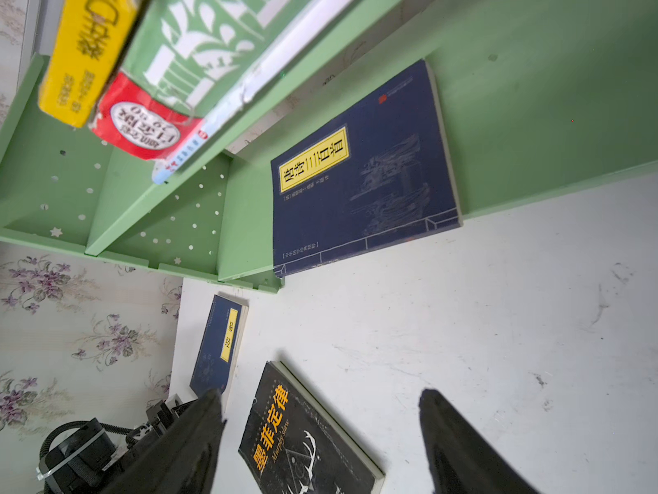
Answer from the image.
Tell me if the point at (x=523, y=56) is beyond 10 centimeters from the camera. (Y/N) Y
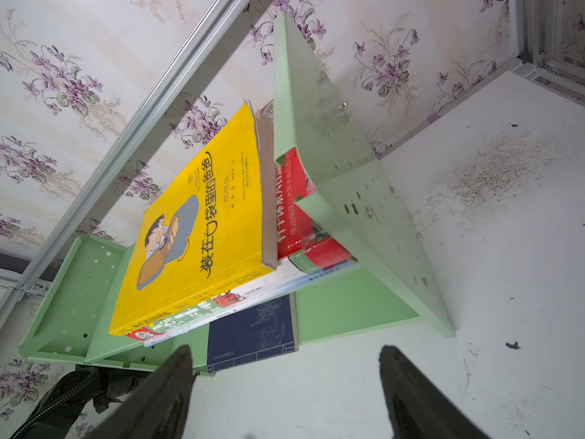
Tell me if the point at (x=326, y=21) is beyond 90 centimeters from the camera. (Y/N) N
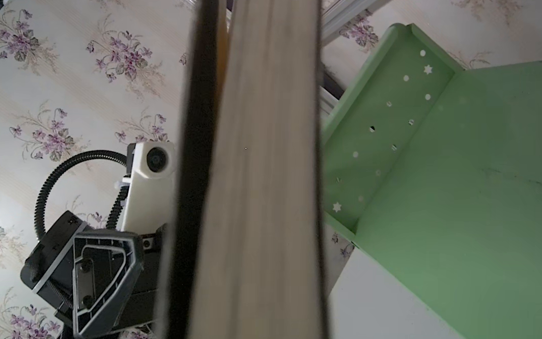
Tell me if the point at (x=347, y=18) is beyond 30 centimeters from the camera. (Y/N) Y
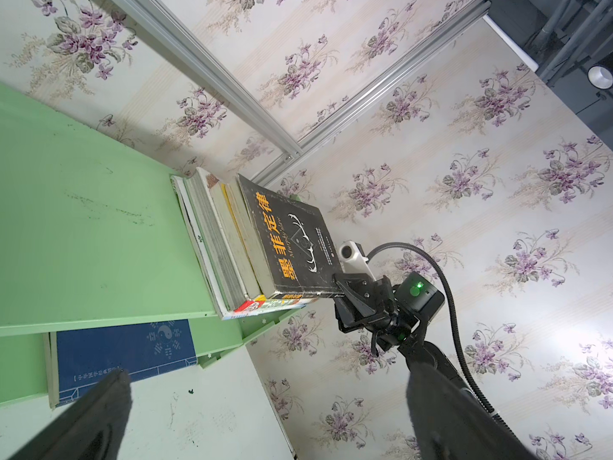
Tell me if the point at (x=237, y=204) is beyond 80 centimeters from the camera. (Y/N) N
